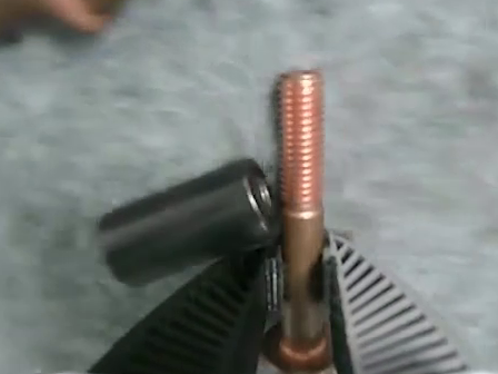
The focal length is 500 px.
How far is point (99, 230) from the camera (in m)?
0.118
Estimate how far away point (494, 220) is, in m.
0.117
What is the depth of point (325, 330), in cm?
12.3
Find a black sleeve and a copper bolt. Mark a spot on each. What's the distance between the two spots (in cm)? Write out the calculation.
Black sleeve: pixel (187, 222), depth ≈ 11.3 cm
Copper bolt: pixel (299, 171), depth ≈ 10.9 cm
Difference across the image ≈ 2.8 cm
Depth difference = 11.3 - 10.9 = 0.4 cm
Distance = sqrt(difference across the image^2 + depth difference^2) = sqrt(2.8^2 + 0.4^2) = 2.8 cm
